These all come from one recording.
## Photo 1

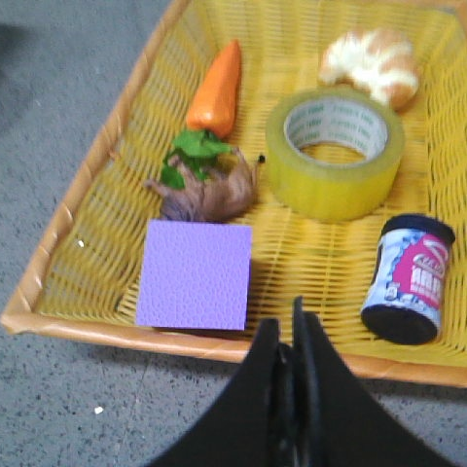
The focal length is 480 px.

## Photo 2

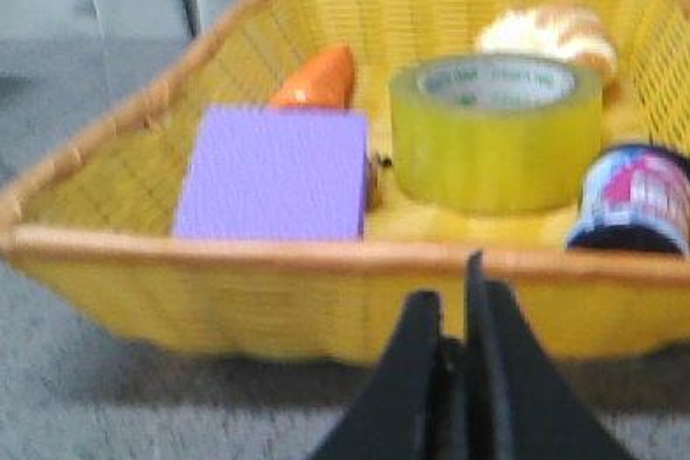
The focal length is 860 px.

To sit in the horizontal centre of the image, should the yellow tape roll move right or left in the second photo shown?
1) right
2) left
2)
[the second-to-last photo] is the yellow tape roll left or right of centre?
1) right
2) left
1)
